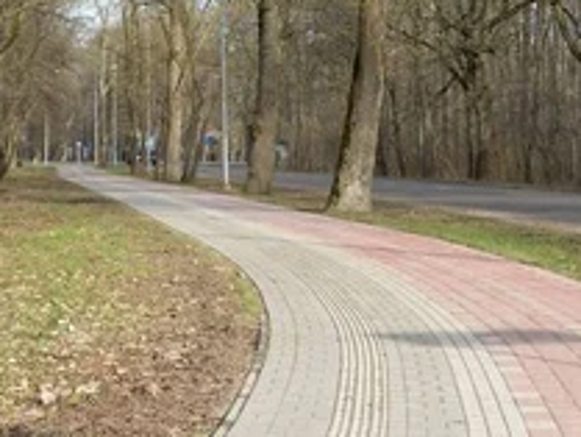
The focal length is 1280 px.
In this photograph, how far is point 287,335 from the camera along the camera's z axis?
31.8 feet

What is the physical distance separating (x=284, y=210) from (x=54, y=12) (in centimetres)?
1478

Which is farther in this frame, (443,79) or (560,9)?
(443,79)

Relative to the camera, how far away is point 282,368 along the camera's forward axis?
27.6ft

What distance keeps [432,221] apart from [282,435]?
16062 mm

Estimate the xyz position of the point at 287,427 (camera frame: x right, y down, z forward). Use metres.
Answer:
(-0.02, 1.11, 6.84)

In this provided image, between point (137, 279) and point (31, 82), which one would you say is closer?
point (137, 279)

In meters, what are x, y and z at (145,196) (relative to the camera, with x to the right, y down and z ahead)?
(-3.74, -0.57, 32.82)

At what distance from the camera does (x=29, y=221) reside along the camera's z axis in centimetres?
2038

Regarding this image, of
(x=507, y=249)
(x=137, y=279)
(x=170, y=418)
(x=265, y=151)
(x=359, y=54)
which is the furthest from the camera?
(x=265, y=151)

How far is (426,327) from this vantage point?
10138mm

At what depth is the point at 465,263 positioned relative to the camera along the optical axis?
14.7 m

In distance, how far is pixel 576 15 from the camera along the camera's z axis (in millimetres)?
46581

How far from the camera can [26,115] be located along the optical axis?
59589 mm

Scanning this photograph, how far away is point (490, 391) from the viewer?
25.5ft

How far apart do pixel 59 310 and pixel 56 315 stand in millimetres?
275

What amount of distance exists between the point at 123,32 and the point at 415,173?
16093mm

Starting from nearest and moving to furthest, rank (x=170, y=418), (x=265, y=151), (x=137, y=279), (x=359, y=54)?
(x=170, y=418) < (x=137, y=279) < (x=359, y=54) < (x=265, y=151)

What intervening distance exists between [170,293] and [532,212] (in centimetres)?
1667

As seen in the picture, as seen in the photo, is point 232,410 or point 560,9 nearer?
point 232,410

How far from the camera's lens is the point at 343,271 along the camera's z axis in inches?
542

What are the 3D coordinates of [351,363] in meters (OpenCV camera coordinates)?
(0.40, 0.97, 8.67)

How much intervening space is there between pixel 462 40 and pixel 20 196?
23.3m
